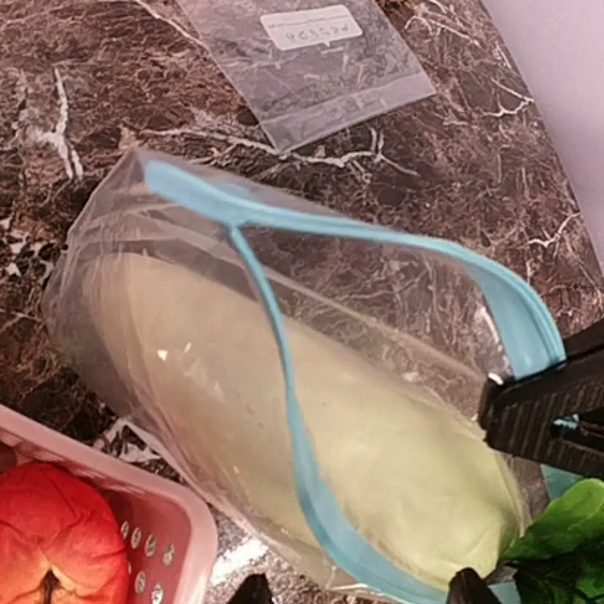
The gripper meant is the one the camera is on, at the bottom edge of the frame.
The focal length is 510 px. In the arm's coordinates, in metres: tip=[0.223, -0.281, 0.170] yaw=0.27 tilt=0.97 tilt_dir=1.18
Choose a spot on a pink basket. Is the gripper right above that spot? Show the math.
Pink basket: pixel (168, 526)
Where the gripper would land: (207, 549)
Offset right in the image ≈ -0.008 m
Offset up in the image ≈ 0.005 m
Image right, in the arm's axes = (cos(yaw), sin(yaw)) = (cos(0.27), sin(0.27)) = (0.964, 0.267)
Image up, in the arm's axes = (-sin(yaw), cos(yaw)) = (-0.267, 0.964)
Move = offset right * image right + offset up * image up = -0.008 * (0.964, 0.267) + 0.005 * (-0.267, 0.964) = (-0.009, 0.003) m
New position = tip + move = (0.223, -0.281) + (-0.009, 0.003) = (0.214, -0.278) m
Length of the move = sqrt((-0.009)^2 + 0.003^2) = 0.009 m
Lined up (within 0.02 m)? 0.009 < 0.02, so yes
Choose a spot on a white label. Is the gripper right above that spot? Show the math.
White label: pixel (293, 30)
Where the gripper would land: (207, 549)
Offset right in the image ≈ 0.073 m
Offset up in the image ≈ 0.345 m
Image right, in the arm's axes = (cos(yaw), sin(yaw)) = (cos(0.27), sin(0.27)) = (0.964, 0.267)
Image up, in the arm's axes = (-sin(yaw), cos(yaw)) = (-0.267, 0.964)
Move = offset right * image right + offset up * image up = 0.073 * (0.964, 0.267) + 0.345 * (-0.267, 0.964) = (-0.022, 0.352) m
New position = tip + move = (0.223, -0.281) + (-0.022, 0.352) = (0.201, 0.071) m
Length of the move = sqrt((-0.022)^2 + 0.352^2) = 0.353 m
Lined up (within 0.02 m)? 0.353 >= 0.02, so no
